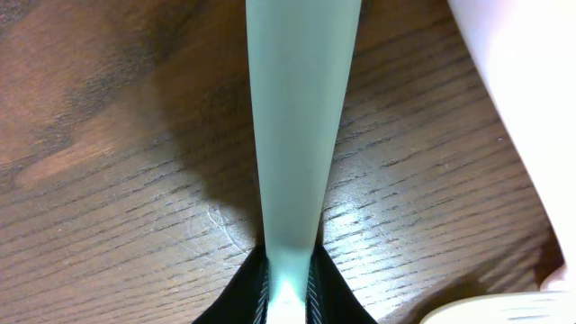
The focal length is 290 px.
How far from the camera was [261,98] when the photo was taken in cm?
7.1

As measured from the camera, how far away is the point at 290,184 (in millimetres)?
82

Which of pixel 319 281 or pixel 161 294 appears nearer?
pixel 319 281

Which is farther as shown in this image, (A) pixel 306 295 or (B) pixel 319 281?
(A) pixel 306 295

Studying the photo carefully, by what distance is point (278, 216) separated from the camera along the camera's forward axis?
0.288 ft

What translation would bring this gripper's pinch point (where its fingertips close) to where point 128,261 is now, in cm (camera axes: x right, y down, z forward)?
(-5.4, 0.0, 0.6)

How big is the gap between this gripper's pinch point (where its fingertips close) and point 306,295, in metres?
0.015

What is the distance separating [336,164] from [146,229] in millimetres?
64

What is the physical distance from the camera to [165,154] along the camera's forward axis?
0.262 ft

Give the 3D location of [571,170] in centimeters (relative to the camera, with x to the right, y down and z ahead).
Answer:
(7.3, 0.3, 7.3)

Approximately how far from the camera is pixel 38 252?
0.326ft

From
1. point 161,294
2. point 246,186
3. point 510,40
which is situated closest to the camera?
point 510,40

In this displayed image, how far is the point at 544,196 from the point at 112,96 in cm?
11.8

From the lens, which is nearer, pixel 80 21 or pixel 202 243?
pixel 80 21

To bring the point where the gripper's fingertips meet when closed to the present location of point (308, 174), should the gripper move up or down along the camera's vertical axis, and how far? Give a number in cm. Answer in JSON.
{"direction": "up", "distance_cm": 3.1}

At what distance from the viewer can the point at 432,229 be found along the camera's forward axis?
90 millimetres

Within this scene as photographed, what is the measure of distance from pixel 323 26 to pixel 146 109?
0.048 meters

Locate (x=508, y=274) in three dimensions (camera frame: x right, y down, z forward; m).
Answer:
(0.076, 0.038, 0.098)

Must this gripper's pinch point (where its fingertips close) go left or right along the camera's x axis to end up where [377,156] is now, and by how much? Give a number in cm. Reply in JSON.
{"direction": "right", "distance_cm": 2.5}

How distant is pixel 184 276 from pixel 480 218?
99mm

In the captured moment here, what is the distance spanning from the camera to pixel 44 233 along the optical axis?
0.095 m

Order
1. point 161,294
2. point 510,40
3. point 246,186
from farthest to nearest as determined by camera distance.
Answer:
point 161,294
point 246,186
point 510,40

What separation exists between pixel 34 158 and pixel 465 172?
0.396ft

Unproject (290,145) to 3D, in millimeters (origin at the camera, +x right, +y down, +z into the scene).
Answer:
(1, -4, 76)

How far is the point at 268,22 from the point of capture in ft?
0.205

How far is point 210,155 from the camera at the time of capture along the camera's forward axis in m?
0.080

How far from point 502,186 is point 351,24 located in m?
0.063
